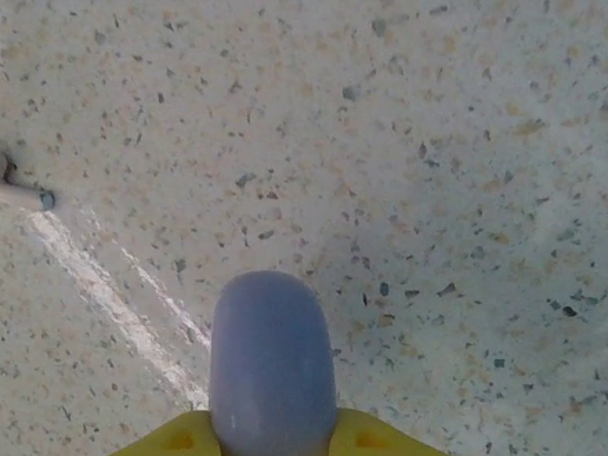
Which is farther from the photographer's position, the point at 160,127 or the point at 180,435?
the point at 160,127

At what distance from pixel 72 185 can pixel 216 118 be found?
0.174 feet

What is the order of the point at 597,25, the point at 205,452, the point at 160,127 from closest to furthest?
the point at 205,452 → the point at 597,25 → the point at 160,127

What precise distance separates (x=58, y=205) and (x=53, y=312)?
3.6 cm

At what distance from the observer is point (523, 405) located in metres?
0.135

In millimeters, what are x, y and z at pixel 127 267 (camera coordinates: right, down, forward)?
(-54, 12, 162)

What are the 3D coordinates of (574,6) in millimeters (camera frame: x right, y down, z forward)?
(60, -50, 126)

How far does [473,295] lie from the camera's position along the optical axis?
0.136m

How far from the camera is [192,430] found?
8.1 centimetres

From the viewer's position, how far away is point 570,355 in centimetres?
13.1

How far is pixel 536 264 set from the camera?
0.432ft

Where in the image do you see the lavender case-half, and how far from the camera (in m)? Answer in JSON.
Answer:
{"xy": [271, 376], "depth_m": 0.081}

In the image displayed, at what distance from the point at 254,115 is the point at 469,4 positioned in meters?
0.059

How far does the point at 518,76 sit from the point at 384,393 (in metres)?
0.085

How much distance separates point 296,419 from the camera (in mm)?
80

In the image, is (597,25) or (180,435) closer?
(180,435)

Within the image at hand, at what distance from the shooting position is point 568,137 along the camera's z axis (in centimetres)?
12.8

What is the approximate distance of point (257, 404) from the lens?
0.261 feet

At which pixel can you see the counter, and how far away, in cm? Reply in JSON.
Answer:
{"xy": [516, 114], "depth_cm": 13.0}
